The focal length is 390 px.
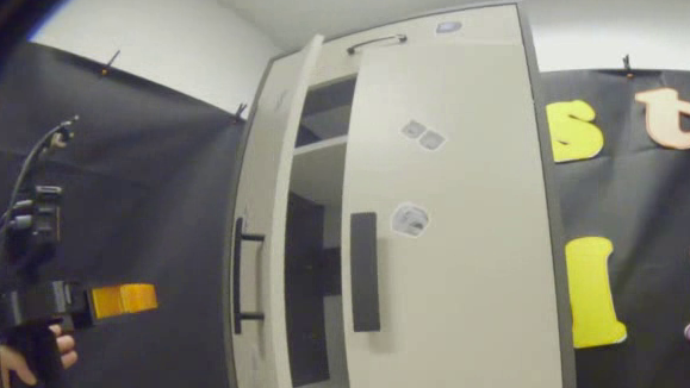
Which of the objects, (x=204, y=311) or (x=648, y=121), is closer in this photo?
(x=648, y=121)

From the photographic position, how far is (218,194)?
1290mm

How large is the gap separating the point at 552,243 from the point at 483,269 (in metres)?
0.088

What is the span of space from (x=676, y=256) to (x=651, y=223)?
11.6 centimetres

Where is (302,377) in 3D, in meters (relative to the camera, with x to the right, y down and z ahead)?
(-0.116, 0.410, 0.712)

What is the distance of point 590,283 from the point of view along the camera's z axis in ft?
2.354

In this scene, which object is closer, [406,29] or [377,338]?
[377,338]

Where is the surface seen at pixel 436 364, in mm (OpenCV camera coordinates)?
(93, 213, 372)

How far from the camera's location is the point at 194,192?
1219 millimetres

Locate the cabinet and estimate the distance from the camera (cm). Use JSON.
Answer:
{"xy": [409, 271], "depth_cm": 42.5}

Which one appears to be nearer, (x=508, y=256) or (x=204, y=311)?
(x=508, y=256)

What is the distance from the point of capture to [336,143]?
61.5 cm

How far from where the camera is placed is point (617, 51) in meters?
1.009

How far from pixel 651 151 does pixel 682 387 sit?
28.51 inches

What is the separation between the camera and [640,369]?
0.589 metres

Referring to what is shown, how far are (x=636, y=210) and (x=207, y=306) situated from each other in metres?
1.259

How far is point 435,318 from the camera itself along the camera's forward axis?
39.3 cm

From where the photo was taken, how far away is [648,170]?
0.752 metres
